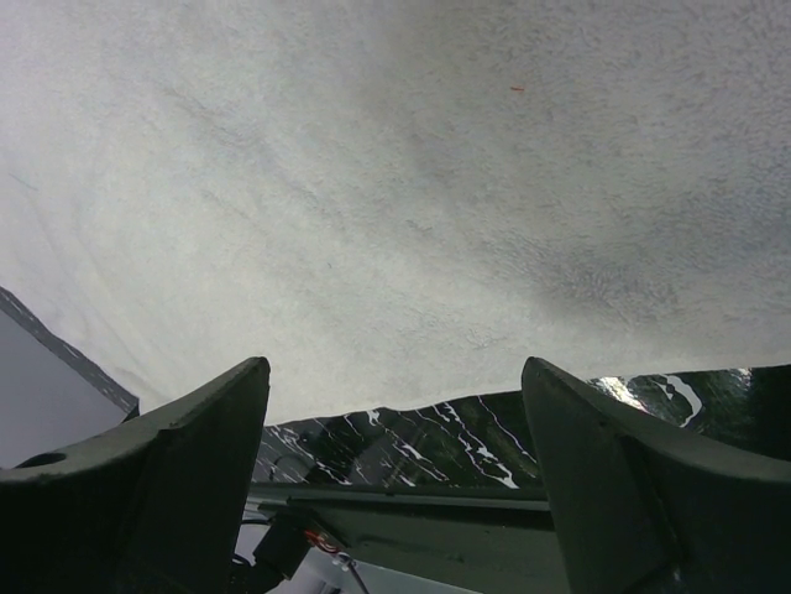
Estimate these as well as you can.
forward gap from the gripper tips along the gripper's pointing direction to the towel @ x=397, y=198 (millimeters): 65
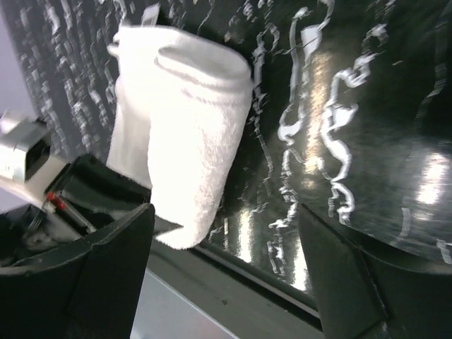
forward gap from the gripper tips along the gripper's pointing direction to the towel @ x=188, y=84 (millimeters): 101
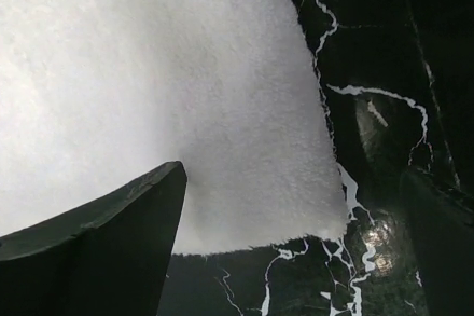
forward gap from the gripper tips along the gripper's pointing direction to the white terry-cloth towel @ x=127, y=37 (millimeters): 46
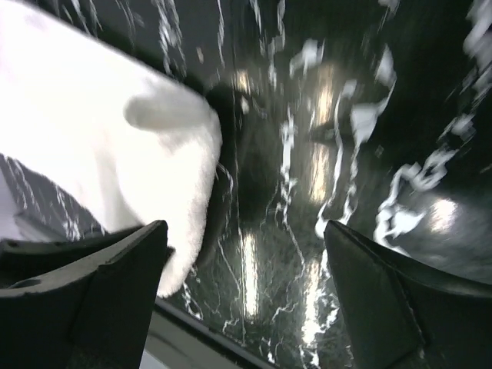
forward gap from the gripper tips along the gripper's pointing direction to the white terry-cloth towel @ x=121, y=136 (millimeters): 110
